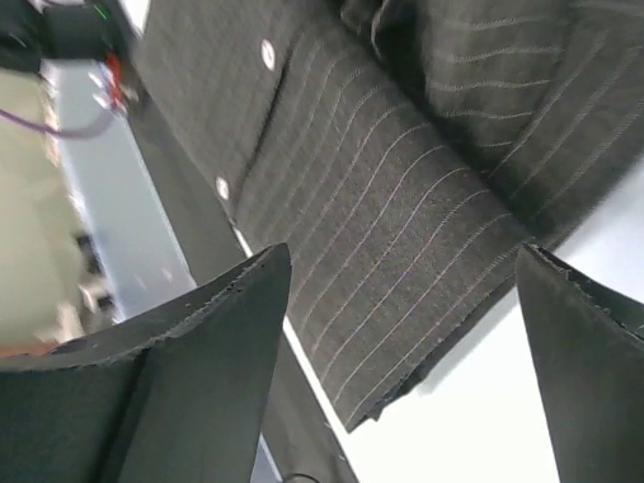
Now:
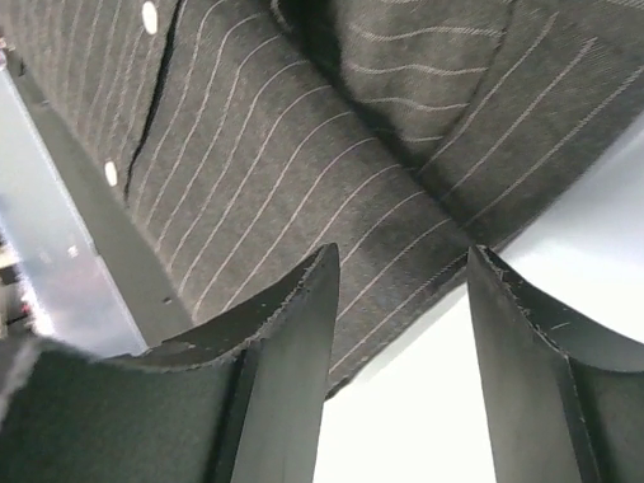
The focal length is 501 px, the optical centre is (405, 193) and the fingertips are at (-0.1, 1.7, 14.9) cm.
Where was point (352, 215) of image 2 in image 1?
[429, 208]
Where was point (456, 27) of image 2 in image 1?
[523, 47]
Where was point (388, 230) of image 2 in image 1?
[459, 221]
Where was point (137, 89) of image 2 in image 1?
[253, 115]
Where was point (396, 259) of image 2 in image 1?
[466, 246]
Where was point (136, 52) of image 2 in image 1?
[255, 85]
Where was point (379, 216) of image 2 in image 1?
[451, 208]
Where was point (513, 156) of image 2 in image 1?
[574, 153]
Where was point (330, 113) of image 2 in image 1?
[413, 124]
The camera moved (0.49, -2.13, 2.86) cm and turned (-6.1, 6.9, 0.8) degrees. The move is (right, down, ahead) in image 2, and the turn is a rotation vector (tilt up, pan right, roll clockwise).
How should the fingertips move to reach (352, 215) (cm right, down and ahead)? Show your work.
Match in image 1: (429, 208)
Lens distortion: small
Corrected for the turn = (429, 208) rotated by (6.1, -6.9, -0.8) degrees = (368, 155)
Disparity in y = 155 − 215 = -60 px
Pixels from centre = 155 − 193 = -38 px
Depth = (focal length × move down − pixels from centre × move ahead) / disparity = (501 × (-2.13) − (-38) × 2.86) / (-60) = (-1067.13 − (-108.68)) / (-60) = -958.45 / (-60) = 16.0 cm
Right of the camera = (x − centre x) × depth / focal length = (352 − 405) × 16.0 / 501 = -1.7 cm
Down from the camera = (y − centre y) × depth / focal length = (215 − 193) × 16.0 / 501 = 0.7 cm
From the fingertips = (right, down, depth) − fingertips = (-1.7, 0.7, 16.0) − (-0.1, 1.7, 14.9) = (-1.6, -1.0, 1.1) cm
If I closed now, would that point be between the fingertips? maybe
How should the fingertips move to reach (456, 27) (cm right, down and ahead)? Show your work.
Match in image 1: (523, 47)
Lens distortion: small
Corrected for the turn = (523, 47) rotated by (6.1, -6.9, -0.8) degrees = (461, -10)
Disparity in y = -10 − 27 = -37 px
Pixels from centre = -10 − 193 = -203 px
Depth = (focal length × move down − pixels from centre × move ahead) / disparity = (501 × (-2.13) − (-203) × 2.86) / (-37) = (-1067.13 − (-580.58)) / (-37) = -486.55 / (-37) = 13.2 cm
Right of the camera = (x − centre x) × depth / focal length = (456 − 405) × 13.2 / 501 = 1.3 cm
Down from the camera = (y − centre y) × depth / focal length = (27 − 193) × 13.2 / 501 = -4.4 cm
From the fingertips = (right, down, depth) − fingertips = (1.3, -4.4, 13.2) − (-0.1, 1.7, 14.9) = (1.4, -6.1, -1.7) cm
If I closed now, would that point be between the fingertips? no
